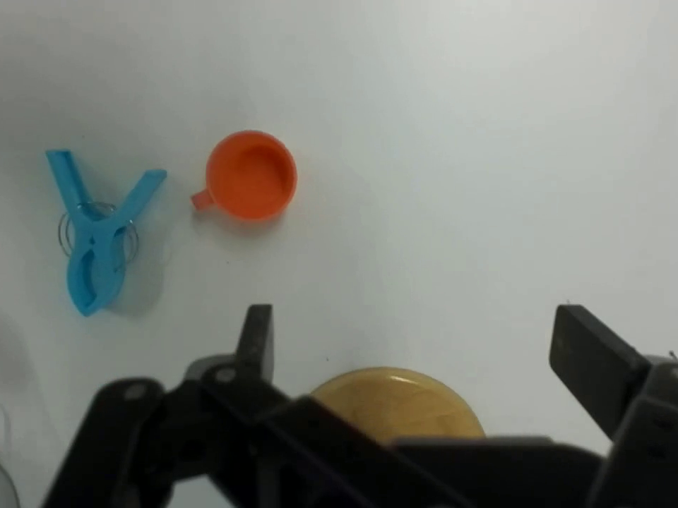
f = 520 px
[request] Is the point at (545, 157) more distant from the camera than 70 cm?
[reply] nope
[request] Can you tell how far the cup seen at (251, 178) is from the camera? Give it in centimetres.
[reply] Roughly 34.9 cm from the viewpoint.
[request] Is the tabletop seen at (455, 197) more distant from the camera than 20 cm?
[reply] yep
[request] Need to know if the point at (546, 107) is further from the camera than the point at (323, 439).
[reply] yep
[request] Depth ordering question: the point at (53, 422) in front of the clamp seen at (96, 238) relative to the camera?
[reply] nope
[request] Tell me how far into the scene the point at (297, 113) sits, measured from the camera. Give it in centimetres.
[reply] Roughly 35.3 cm from the viewpoint.
